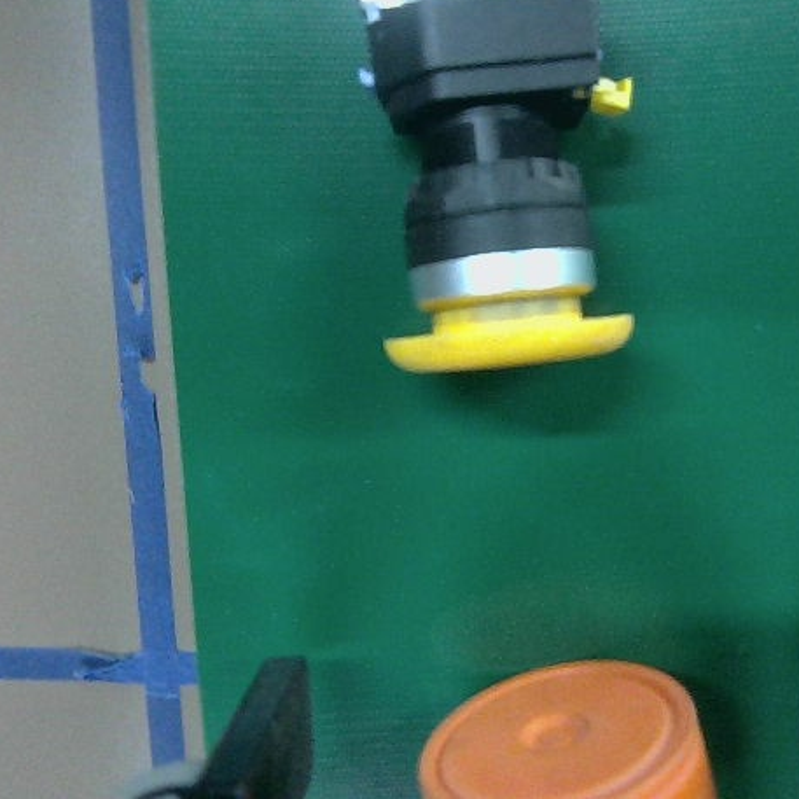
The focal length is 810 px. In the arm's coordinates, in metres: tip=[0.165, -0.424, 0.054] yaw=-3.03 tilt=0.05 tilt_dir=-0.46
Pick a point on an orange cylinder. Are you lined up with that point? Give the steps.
Orange cylinder: at (562, 736)
Going straight down, the gripper lands at: (551, 672)
Offset right in the picture: about 0.000 m
Offset up in the picture: about 0.002 m
Picture right, in the arm's axes = (cos(yaw), sin(yaw)) = (cos(-3.03), sin(-3.03)) = (-0.994, -0.111)
Picture up, in the arm's axes = (-sin(yaw), cos(yaw)) = (0.111, -0.994)
Move = offset right * picture right + offset up * picture up = 0.000 * (-0.994, -0.111) + 0.002 * (0.111, -0.994) = (0.000, -0.002) m
Target = tip + move = (0.165, -0.424) + (0.000, -0.002) = (0.165, -0.426) m
Distance to move = sqrt(0.000^2 + (-0.002)^2) = 0.002 m
Lined up (within 0.02 m)? 0.002 < 0.02, so yes
